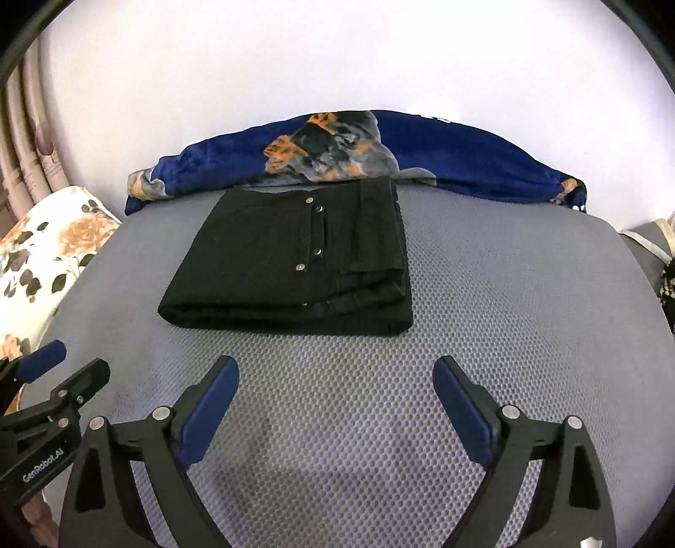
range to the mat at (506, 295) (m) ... 0.24
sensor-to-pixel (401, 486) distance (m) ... 0.14
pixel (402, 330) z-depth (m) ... 0.22
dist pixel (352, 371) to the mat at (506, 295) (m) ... 0.19
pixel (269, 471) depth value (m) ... 0.16
